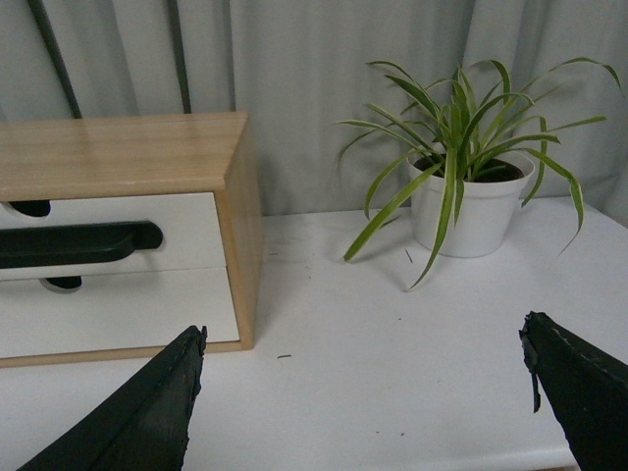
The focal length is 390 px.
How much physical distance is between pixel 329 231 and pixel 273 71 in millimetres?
278

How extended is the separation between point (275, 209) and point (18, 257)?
44.1 centimetres

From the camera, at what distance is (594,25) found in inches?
22.59

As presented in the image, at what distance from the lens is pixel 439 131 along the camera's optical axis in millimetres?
632

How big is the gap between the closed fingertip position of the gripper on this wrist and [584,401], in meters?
0.053

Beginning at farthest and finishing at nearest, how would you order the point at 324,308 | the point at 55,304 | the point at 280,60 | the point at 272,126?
1. the point at 272,126
2. the point at 280,60
3. the point at 324,308
4. the point at 55,304

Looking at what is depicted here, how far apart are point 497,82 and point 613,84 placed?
0.197 m

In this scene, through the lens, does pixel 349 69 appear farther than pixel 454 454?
Yes

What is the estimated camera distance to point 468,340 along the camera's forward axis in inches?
18.38

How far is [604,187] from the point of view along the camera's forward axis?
2.391 feet

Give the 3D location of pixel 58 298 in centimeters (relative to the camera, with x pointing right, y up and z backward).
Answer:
(-26.2, -6.0, -39.7)

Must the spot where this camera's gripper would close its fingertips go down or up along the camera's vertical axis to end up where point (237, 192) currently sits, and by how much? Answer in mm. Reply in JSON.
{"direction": "up", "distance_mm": 73}

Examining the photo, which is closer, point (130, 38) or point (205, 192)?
point (205, 192)

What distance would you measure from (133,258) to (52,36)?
1.357 feet

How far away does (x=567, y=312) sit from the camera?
19.76 inches

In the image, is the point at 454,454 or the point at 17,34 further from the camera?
the point at 17,34

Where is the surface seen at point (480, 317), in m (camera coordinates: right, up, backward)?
(0.213, -0.099, -0.499)

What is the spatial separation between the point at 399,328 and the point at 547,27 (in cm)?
49.5

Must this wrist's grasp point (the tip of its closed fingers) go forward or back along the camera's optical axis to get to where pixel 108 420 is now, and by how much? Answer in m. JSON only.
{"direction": "back", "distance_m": 0.032}

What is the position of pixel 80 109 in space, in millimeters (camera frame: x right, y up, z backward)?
(-359, 201, -596)

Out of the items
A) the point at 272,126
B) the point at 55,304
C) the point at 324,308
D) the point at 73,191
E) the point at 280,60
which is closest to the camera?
the point at 73,191

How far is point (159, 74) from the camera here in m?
0.578

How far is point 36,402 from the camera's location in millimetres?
405

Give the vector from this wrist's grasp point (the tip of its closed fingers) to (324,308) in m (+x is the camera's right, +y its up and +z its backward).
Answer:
(0.005, -0.069, -0.422)

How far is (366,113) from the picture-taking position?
64.3 cm

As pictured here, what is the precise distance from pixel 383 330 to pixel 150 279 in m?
0.277

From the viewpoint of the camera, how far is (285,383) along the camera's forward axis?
1.381ft
